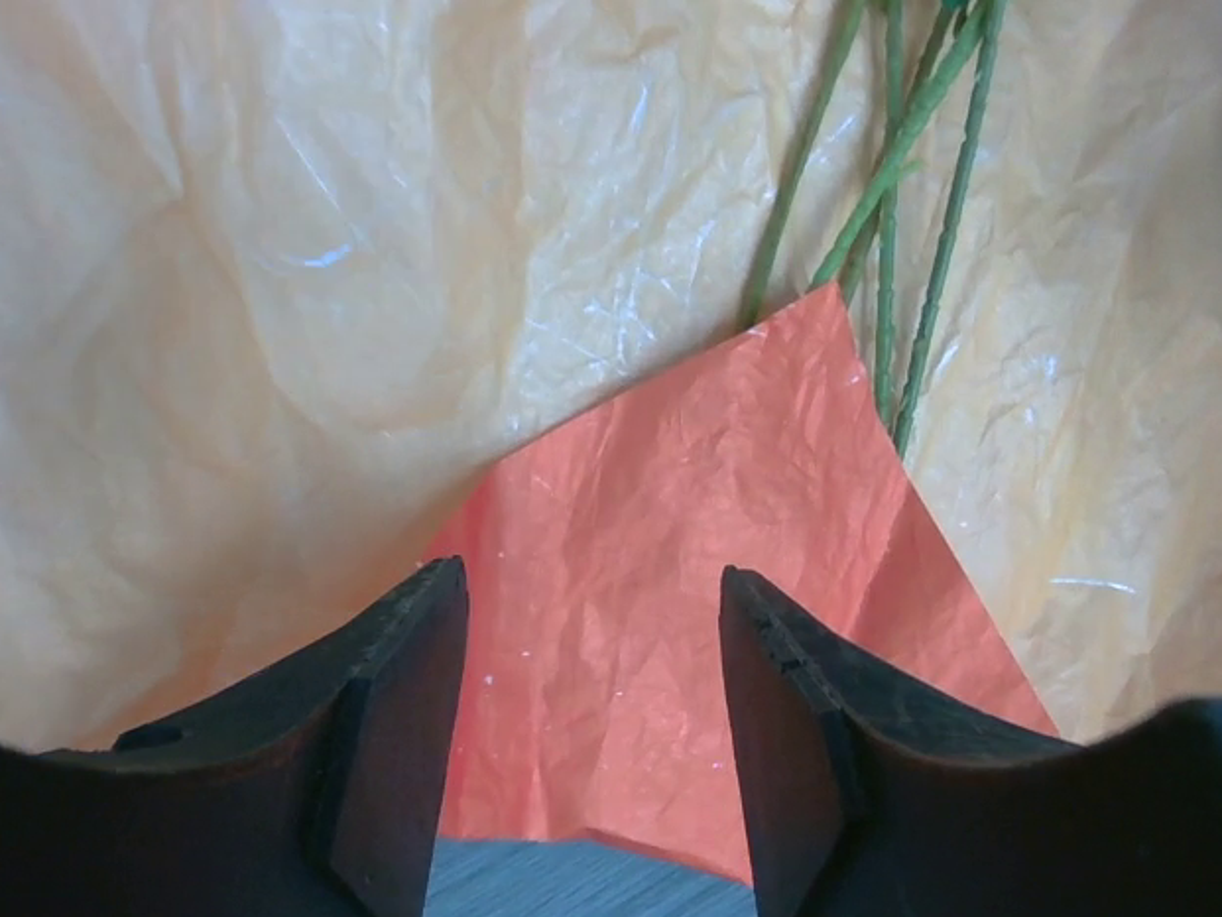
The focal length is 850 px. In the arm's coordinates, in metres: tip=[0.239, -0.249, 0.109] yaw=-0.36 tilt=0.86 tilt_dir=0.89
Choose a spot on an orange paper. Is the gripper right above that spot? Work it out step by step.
Orange paper: at (729, 467)
Going straight down, the gripper lands at: (476, 520)
Gap right in the picture ≈ 0.072 m
Gap up in the picture ≈ 0.014 m
Picture right, in the arm's axes = (cos(yaw), sin(yaw)) = (cos(-0.36), sin(-0.36)) = (0.936, -0.352)
Picture up, in the arm's axes = (-sin(yaw), cos(yaw)) = (0.352, 0.936)
Move = gap right × picture right + gap up × picture up = 0.072 × (0.936, -0.352) + 0.014 × (0.352, 0.936) = (0.072, -0.012) m
New position = tip + move = (0.239, -0.249) + (0.072, -0.012) = (0.311, -0.261) m
Length of the move = √(0.072² + (-0.012)²) = 0.073 m
Lined up (within 0.02 m)? 0.073 ≥ 0.02, so no
